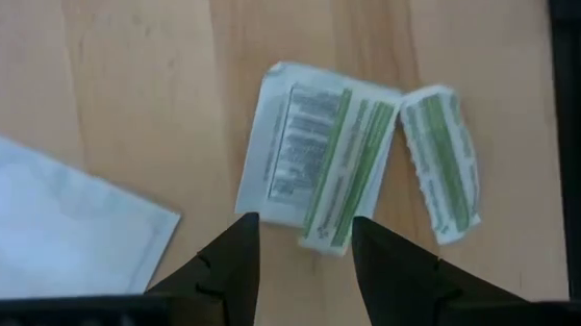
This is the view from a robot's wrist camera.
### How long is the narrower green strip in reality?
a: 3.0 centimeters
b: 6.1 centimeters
b

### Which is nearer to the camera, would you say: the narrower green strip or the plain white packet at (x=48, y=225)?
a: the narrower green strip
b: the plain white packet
b

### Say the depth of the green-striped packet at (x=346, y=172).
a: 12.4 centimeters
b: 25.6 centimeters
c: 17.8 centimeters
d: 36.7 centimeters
a

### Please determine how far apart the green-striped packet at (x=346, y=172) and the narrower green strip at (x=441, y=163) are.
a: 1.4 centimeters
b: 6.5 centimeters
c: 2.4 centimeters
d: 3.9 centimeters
d

